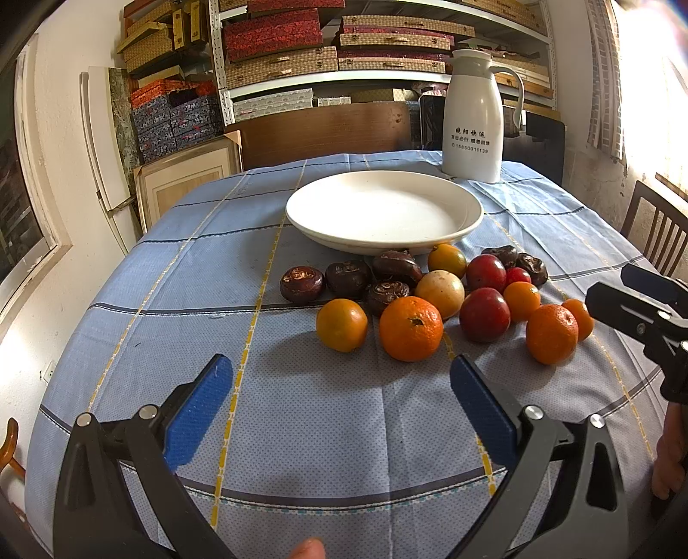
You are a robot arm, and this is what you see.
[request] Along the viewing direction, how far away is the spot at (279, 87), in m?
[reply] 0.96 meters
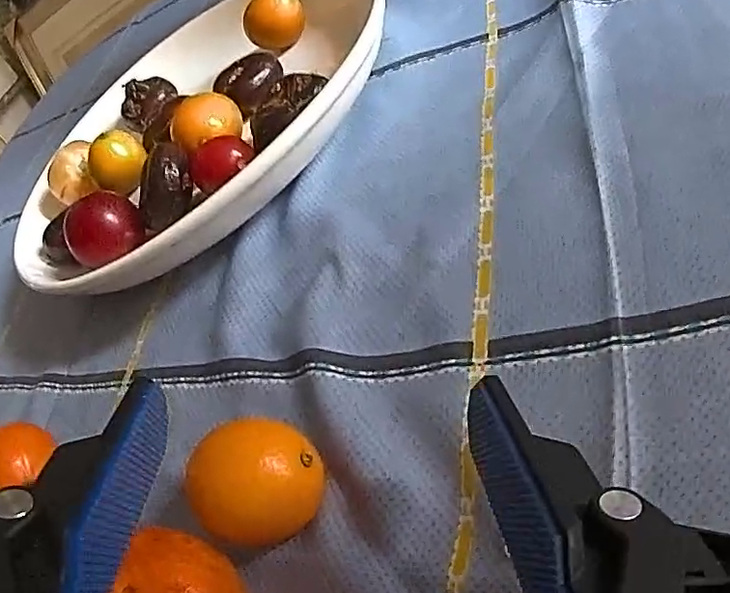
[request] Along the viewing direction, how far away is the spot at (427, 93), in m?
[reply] 0.25 meters
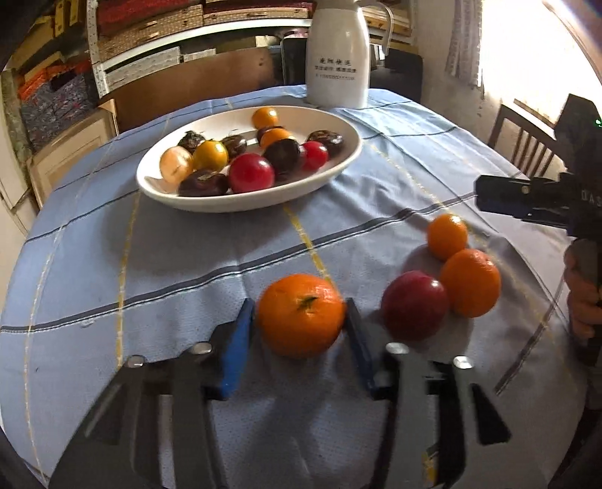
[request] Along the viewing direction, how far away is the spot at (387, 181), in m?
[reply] 0.23 meters
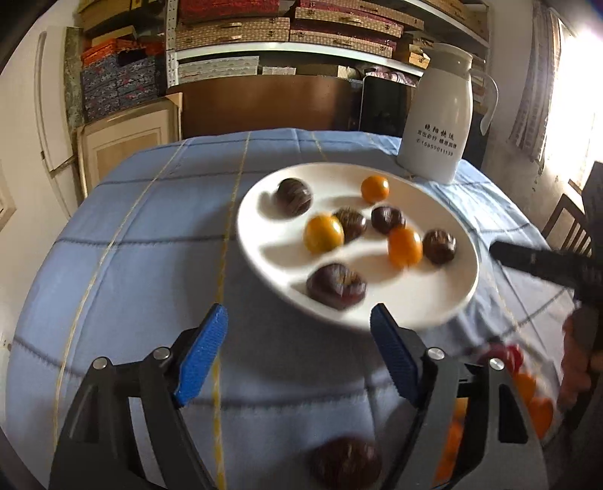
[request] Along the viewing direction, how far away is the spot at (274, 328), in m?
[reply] 0.17 meters
